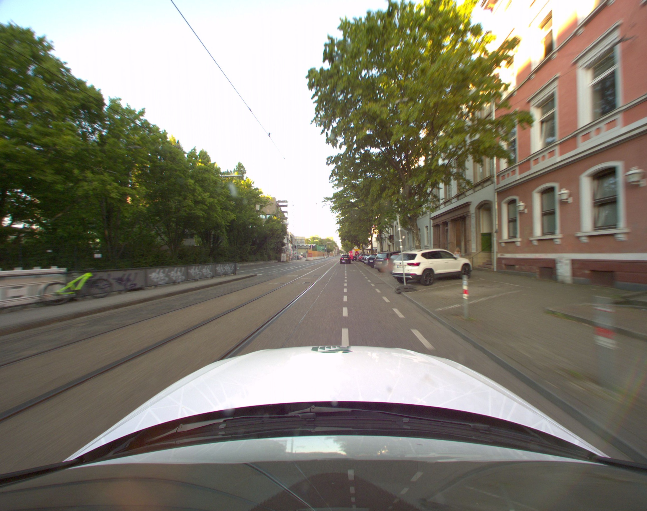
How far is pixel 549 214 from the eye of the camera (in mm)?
10712

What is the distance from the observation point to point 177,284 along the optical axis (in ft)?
39.7

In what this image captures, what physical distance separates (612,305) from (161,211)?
27212 mm

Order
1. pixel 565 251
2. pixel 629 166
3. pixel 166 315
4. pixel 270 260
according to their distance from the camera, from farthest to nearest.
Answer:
pixel 270 260 → pixel 565 251 → pixel 629 166 → pixel 166 315

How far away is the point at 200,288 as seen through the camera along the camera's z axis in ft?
37.5

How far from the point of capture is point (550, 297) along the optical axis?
272 inches

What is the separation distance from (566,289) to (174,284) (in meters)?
15.9

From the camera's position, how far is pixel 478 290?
835cm

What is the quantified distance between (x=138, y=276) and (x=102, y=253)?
12593 mm

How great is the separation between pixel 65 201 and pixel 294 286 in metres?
16.1

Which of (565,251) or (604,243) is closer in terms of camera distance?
(604,243)

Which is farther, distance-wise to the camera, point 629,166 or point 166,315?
point 629,166

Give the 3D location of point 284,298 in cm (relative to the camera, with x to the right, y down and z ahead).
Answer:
(-145, 146, 816)

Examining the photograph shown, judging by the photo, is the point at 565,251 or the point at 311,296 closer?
the point at 311,296

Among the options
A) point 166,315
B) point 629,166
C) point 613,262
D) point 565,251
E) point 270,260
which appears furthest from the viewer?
point 270,260

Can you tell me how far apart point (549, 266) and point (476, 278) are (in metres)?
2.81

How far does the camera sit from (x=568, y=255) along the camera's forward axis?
9555 millimetres

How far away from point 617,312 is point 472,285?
4.71 metres

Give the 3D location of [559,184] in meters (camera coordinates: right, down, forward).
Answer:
(9.46, -2.81, 9.88)

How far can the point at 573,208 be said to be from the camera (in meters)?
9.32

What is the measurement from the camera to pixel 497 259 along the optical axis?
14121 millimetres

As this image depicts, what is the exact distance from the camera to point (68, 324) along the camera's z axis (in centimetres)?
551

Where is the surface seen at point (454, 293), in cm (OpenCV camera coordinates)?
(426, 130, 814)
